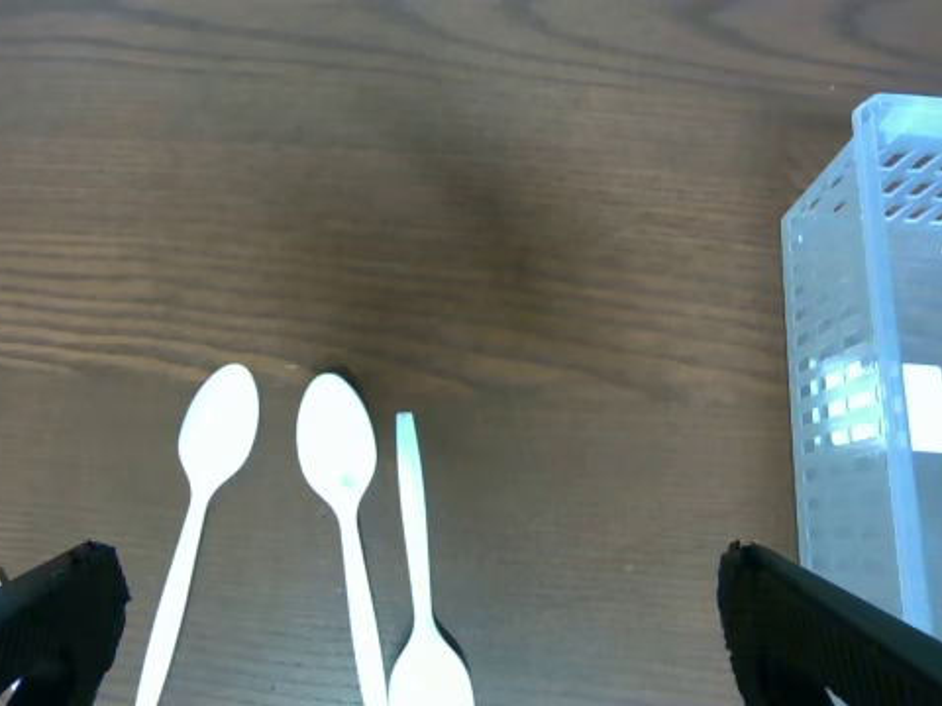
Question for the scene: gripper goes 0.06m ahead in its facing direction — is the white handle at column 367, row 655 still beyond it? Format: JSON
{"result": true}

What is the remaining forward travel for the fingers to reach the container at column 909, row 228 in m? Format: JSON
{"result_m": 0.270}

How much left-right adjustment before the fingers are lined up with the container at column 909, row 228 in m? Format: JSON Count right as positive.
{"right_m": 0.271}

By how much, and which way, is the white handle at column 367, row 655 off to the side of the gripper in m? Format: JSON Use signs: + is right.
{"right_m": -0.021}

